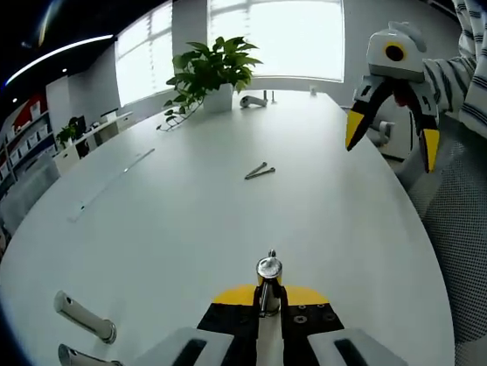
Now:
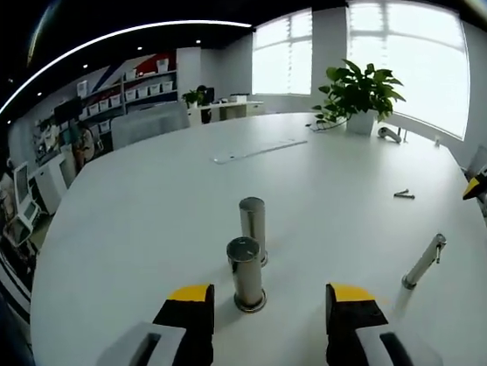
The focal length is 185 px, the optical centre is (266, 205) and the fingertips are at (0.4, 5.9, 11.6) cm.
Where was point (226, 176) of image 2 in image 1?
[80, 231]
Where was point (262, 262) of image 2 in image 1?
[108, 339]
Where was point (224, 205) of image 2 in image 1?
[81, 270]
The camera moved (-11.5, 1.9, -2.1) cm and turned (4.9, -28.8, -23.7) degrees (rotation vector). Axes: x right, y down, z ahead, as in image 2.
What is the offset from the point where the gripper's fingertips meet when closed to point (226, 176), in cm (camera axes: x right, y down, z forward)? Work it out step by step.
Match in image 1: (80, 231)
Lens distortion: too large to triangulate
Estimated depth ~ 32.7 cm
Right of the camera = (x - centre x) * depth / focal length = (226 - 266) * 32.7 / 185 = -7.1 cm
Down from the camera = (y - centre y) * depth / focal length = (176 - 205) * 32.7 / 185 = -5.1 cm
From the fingertips = (right, down, depth) - fingertips = (-7.1, -5.1, 32.7) - (0.4, 5.9, 11.6) = (-7.5, -11.0, 21.1) cm
Between the fingers? no
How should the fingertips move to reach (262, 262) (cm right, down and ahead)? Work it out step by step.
Match in image 1: (108, 339)
Lens distortion: too large to triangulate
Estimated depth ~ 16.9 cm
Right of the camera ~ -0.4 cm
Down from the camera ~ 5.4 cm
From the fingertips = (right, down, depth) - fingertips = (-0.4, 5.4, 16.9) - (0.4, 5.9, 11.6) = (-0.8, -0.5, 5.3) cm
Between the fingers? no
